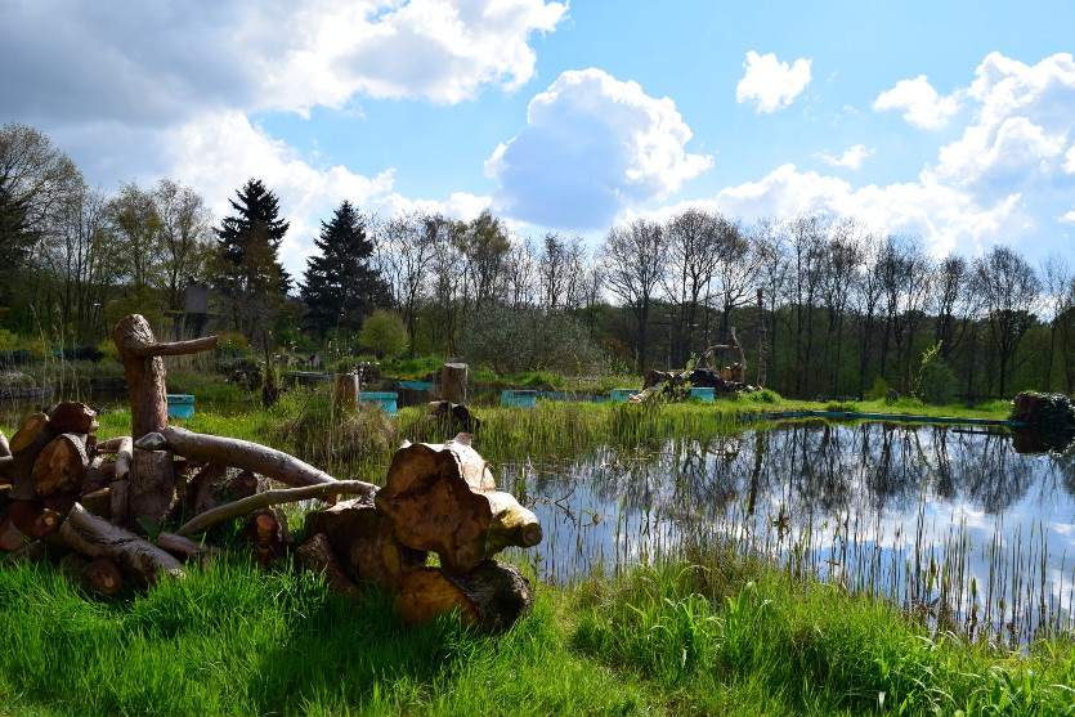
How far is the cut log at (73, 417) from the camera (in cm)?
347.5
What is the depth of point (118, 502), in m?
3.266
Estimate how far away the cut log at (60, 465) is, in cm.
329.3
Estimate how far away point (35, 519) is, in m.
3.299
